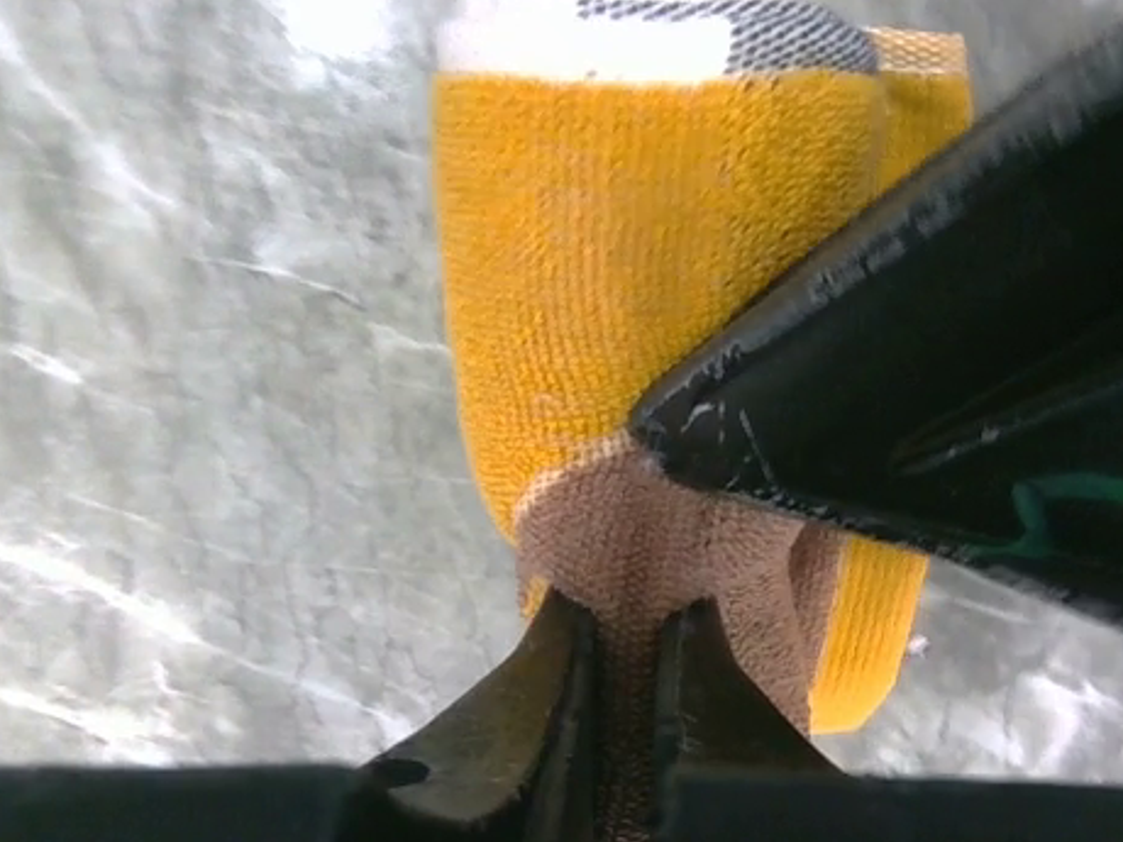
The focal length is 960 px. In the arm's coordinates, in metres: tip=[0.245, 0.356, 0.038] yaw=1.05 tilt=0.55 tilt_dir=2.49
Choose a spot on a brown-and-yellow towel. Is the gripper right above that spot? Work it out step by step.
Brown-and-yellow towel: at (648, 150)
Spot straight below the gripper: (631, 529)
Gap right in the image ≈ 0.001 m
Gap up in the image ≈ 0.065 m
Image right, in the arm's axes = (cos(yaw), sin(yaw)) = (cos(1.05), sin(1.05)) = (0.498, 0.867)
Image up, in the arm's axes = (-sin(yaw), cos(yaw)) = (-0.867, 0.498)
Move = gap right × image right + gap up × image up = 0.001 × (0.498, 0.867) + 0.065 × (-0.867, 0.498) = (-0.056, 0.033) m
Goal = tip + move = (0.245, 0.356) + (-0.056, 0.033) = (0.189, 0.389) m
Distance to move = √((-0.056)² + 0.033²) = 0.065 m
Lined up (within 0.02 m)? 0.065 ≥ 0.02, so no
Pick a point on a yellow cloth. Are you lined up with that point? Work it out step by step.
Yellow cloth: at (616, 213)
Spot straight below the gripper: (631, 529)
Gap right in the image ≈ -0.002 m
Gap up in the image ≈ 0.059 m
Image right, in the arm's axes = (cos(yaw), sin(yaw)) = (cos(1.05), sin(1.05)) = (0.498, 0.867)
Image up, in the arm's axes = (-sin(yaw), cos(yaw)) = (-0.867, 0.498)
Move = gap right × image right + gap up × image up = -0.002 × (0.498, 0.867) + 0.059 × (-0.867, 0.498) = (-0.052, 0.028) m
Goal = tip + move = (0.245, 0.356) + (-0.052, 0.028) = (0.193, 0.384) m
Distance to move = √((-0.052)² + 0.028²) = 0.059 m
Lined up (within 0.02 m)? 0.059 ≥ 0.02, so no
